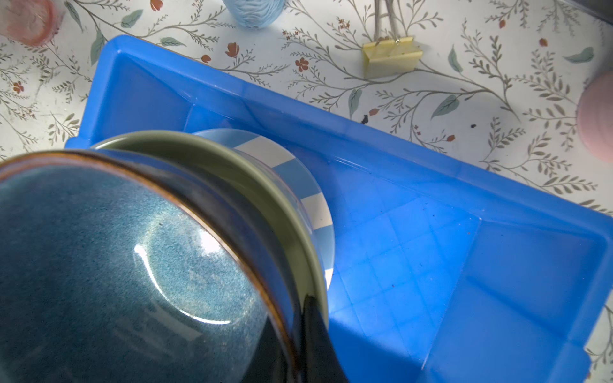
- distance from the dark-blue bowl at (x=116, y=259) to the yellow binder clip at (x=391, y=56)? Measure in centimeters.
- 26.5 cm
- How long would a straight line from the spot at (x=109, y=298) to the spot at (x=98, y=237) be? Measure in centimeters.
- 3.5 cm
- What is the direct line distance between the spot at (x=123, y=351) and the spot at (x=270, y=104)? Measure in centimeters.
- 15.9 cm
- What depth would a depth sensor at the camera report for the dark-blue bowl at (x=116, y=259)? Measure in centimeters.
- 12.3 cm
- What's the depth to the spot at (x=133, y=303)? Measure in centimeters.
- 12.6 cm
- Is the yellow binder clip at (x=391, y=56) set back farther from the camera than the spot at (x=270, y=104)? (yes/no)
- Yes
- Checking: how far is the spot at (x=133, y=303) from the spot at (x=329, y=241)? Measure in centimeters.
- 14.4 cm
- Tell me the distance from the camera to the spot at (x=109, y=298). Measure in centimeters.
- 12.1 cm
